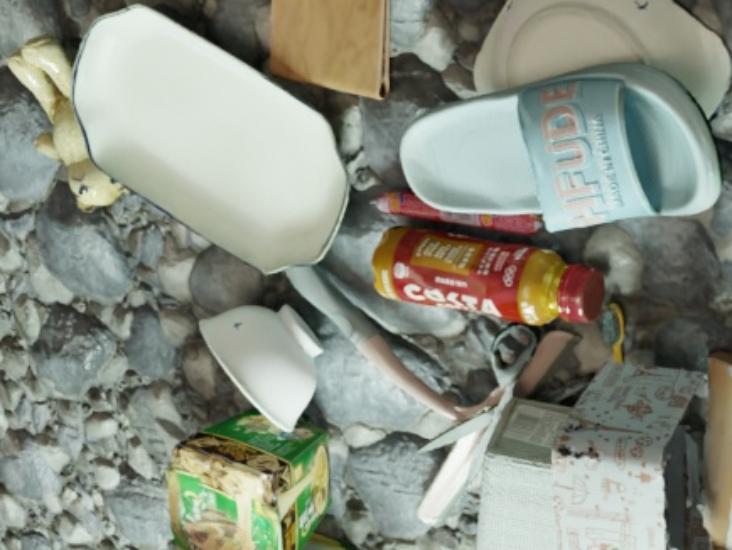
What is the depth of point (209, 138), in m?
1.226
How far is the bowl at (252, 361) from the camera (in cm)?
127.1
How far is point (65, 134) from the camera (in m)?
1.279
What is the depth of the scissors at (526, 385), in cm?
118.4
